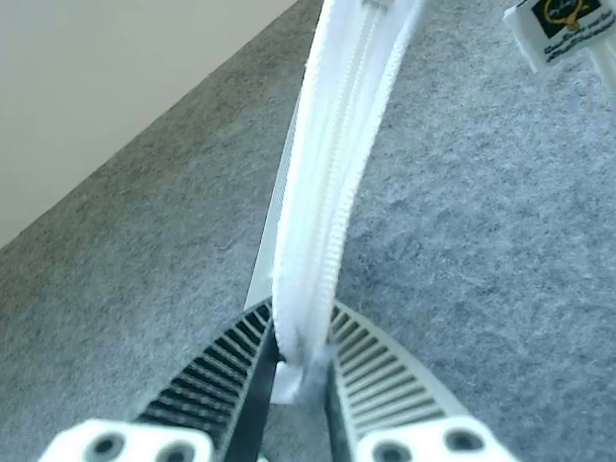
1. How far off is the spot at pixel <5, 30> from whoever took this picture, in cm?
Approx. 39.0 centimetres.
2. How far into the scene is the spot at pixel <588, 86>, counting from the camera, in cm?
Approx. 29.3 centimetres.
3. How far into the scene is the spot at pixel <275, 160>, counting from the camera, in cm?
Approx. 37.7 centimetres.
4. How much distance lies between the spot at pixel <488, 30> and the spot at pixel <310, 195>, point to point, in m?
Approx. 0.333 metres.
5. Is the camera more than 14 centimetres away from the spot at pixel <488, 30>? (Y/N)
Y.
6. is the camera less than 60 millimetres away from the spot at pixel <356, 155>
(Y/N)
N.
